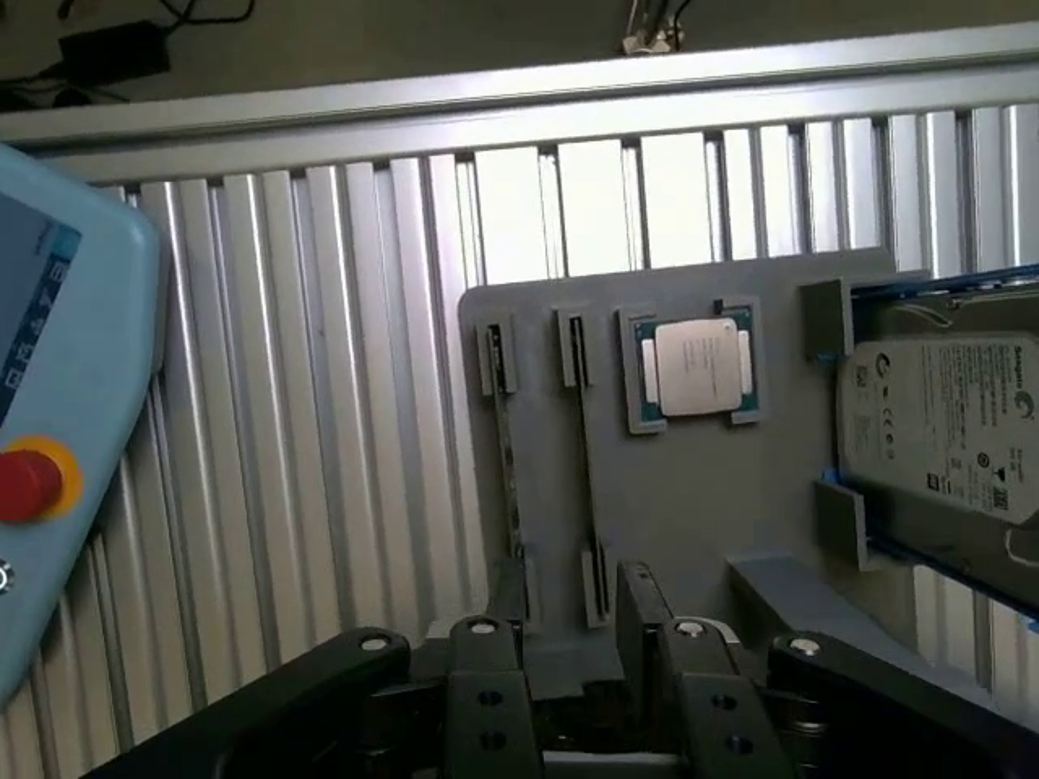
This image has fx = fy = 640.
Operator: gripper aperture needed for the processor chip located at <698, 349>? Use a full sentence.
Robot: The true width of the processor chip located at <698, 349> is 39mm.
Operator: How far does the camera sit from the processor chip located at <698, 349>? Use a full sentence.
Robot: Relative to the camera, the processor chip located at <698, 349> sits at a depth of 288mm.
